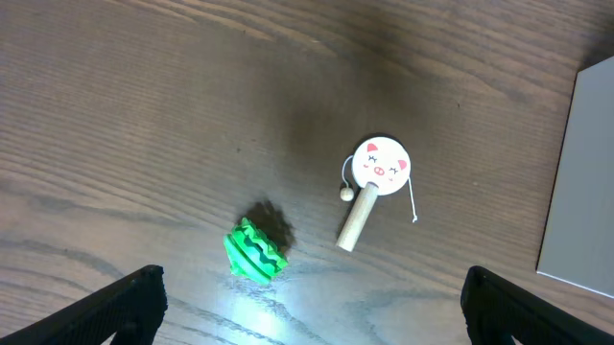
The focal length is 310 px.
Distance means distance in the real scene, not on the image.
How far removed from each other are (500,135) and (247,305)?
0.27m

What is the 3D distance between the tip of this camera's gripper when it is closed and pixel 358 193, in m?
0.19

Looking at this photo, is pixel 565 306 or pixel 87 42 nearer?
pixel 565 306

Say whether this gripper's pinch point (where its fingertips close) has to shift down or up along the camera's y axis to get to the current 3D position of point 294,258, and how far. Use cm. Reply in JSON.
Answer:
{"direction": "down", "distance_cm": 4.1}

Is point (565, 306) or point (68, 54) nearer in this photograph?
point (565, 306)

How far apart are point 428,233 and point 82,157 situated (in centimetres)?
31.8

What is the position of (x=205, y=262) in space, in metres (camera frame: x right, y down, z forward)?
(-0.091, 0.078, 0.273)

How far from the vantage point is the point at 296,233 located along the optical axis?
0.27m

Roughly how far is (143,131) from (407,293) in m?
0.28

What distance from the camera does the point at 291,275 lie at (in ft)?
0.89

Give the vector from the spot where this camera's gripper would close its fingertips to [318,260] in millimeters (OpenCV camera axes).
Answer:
(9, 42, 177)

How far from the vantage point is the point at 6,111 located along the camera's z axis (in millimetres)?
284

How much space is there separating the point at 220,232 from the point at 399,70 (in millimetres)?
218

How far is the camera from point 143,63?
287 millimetres

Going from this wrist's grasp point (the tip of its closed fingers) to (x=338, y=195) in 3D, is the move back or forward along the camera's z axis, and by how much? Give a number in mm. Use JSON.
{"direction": "forward", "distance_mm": 181}

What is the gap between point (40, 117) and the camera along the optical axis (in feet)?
0.93

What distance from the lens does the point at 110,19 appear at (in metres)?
0.29

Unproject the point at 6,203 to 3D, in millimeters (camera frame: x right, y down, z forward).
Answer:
(-273, 28, 278)

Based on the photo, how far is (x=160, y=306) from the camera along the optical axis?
0.311ft

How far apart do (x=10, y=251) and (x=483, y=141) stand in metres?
0.43

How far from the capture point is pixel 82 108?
28.4 centimetres

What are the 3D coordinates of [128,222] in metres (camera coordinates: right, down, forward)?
(-0.162, 0.044, 0.276)

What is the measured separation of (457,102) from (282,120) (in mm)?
160

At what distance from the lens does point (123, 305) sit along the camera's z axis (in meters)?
0.08
